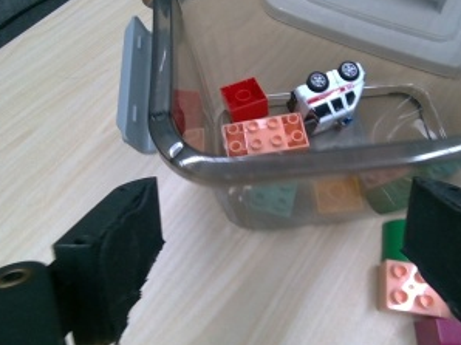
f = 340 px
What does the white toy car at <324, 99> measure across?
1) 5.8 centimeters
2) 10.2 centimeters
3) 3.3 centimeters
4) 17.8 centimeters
1
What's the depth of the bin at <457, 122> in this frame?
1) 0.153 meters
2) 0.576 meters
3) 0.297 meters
3
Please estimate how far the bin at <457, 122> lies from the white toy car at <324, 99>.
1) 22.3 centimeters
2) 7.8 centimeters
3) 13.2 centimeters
3
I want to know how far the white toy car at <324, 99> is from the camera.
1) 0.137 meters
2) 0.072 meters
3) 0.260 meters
3
